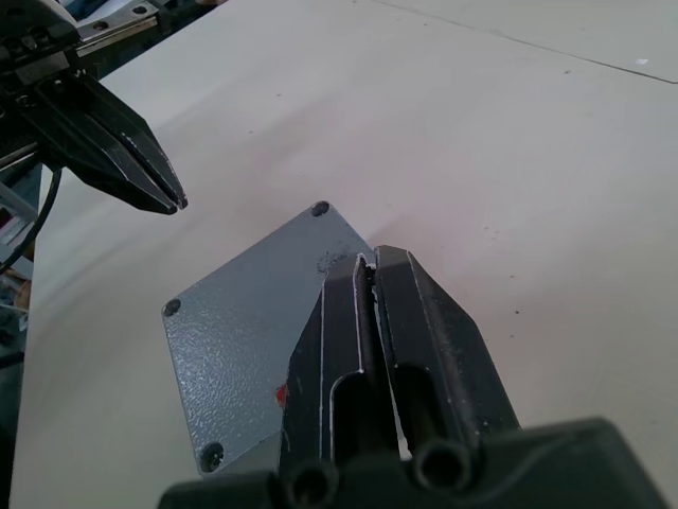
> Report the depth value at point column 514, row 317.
approximately 0.162m
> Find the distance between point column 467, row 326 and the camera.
approximately 0.070m
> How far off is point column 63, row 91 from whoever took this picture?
approximately 0.180m
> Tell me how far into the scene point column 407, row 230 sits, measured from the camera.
approximately 0.204m
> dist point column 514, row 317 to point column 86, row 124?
approximately 0.188m
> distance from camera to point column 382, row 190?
approximately 0.229m
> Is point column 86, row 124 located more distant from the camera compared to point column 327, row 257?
yes
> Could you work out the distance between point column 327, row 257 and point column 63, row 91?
approximately 0.143m
